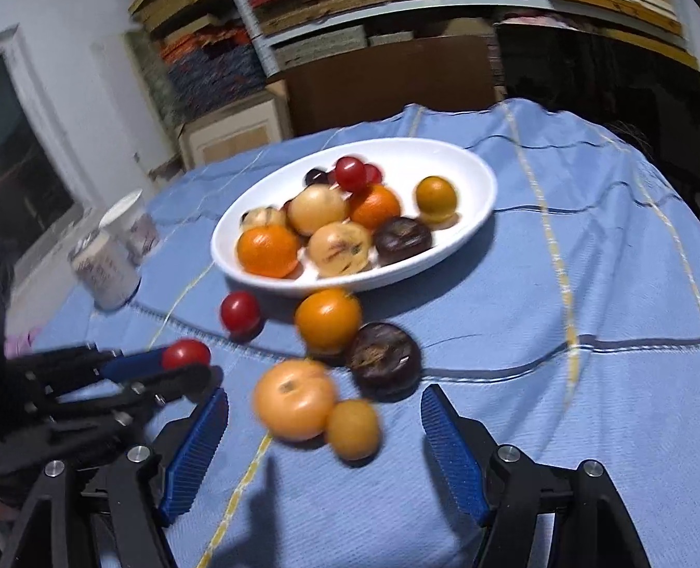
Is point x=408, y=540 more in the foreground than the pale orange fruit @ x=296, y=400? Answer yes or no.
yes
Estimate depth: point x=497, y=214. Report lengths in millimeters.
Approximately 255 mm.
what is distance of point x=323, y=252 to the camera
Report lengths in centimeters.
Close to 20.4 cm.
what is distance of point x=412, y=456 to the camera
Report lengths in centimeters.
The camera is 13.4 cm from point x=412, y=456.
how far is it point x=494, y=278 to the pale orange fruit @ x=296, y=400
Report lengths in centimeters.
The distance is about 15.1 cm.
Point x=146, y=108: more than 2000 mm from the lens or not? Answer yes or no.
no
